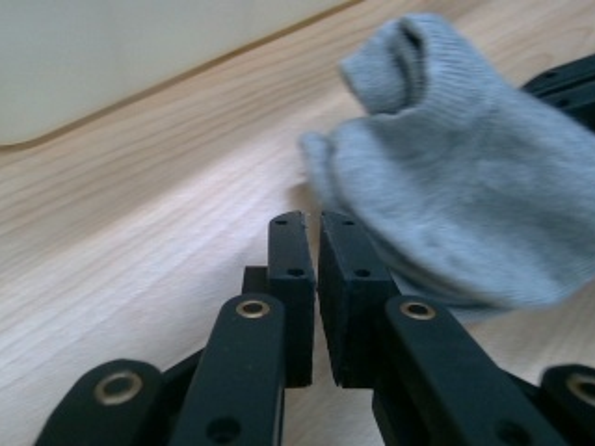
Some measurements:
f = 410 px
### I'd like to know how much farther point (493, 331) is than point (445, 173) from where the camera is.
It's 2.4 centimeters farther away.

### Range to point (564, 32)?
Looks like 23.3 centimeters.

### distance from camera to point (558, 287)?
Close to 9.1 centimeters.

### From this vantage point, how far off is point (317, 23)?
19.7 centimeters, roughly.

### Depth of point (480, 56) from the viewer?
It's 9.8 centimeters away.

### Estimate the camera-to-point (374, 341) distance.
Approximately 7.4 centimeters.

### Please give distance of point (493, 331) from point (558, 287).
It comes to 3.6 centimeters.

